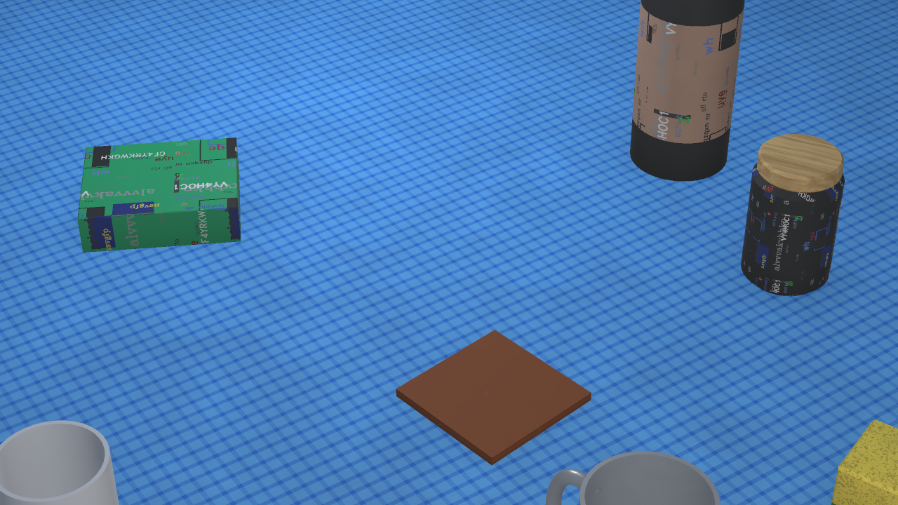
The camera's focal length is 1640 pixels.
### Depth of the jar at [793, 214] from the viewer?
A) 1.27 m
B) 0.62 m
A)

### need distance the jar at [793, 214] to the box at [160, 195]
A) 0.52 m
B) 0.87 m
A)

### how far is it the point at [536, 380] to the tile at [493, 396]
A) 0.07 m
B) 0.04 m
B)

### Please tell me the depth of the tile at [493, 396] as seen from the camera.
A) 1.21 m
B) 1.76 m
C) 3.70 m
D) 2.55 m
A)

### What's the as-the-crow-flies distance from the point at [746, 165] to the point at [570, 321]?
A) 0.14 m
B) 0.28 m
B)

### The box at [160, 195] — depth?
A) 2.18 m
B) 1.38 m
B)

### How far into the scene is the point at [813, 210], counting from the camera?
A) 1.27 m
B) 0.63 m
A)

